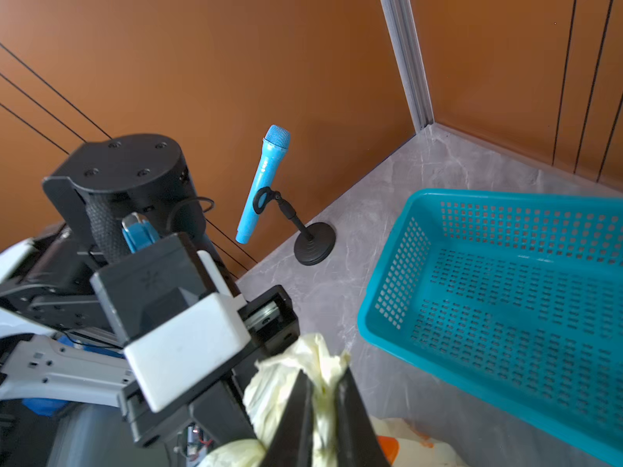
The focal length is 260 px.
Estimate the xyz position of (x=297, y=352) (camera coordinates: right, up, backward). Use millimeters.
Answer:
(-5, -39, -95)

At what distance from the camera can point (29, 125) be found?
1.543ft

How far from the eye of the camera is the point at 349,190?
71.9cm

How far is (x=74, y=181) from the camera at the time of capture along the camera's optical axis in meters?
0.153

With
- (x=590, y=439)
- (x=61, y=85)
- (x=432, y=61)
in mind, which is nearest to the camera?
(x=590, y=439)

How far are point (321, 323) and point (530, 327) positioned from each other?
1.122ft

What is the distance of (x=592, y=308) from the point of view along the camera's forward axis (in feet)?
1.086

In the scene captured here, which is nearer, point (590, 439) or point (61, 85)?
point (590, 439)

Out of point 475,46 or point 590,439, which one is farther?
point 475,46

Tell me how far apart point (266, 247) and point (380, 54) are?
545 millimetres

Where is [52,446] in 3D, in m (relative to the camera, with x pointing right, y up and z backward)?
(-0.701, -0.541, -0.761)

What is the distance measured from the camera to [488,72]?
1.560ft

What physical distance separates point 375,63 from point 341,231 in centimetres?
38.3

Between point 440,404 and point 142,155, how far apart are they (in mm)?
443

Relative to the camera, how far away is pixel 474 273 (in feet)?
1.417

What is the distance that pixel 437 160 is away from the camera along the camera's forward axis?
61.6 centimetres

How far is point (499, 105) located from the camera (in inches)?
19.72

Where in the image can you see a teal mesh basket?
(545,302)
